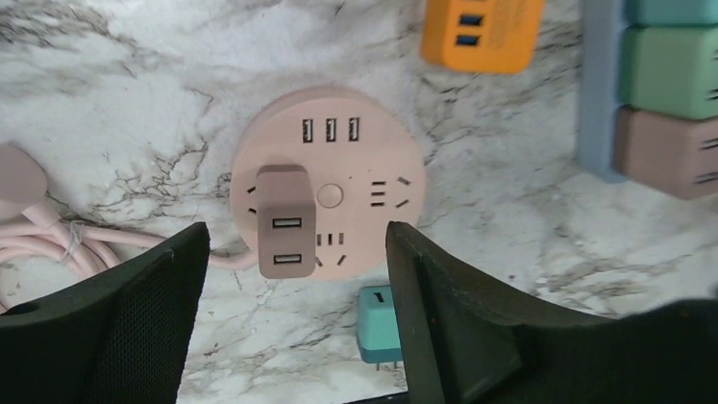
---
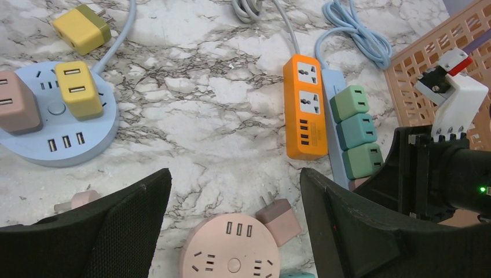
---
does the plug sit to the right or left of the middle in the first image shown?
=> right
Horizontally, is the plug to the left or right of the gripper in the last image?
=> left
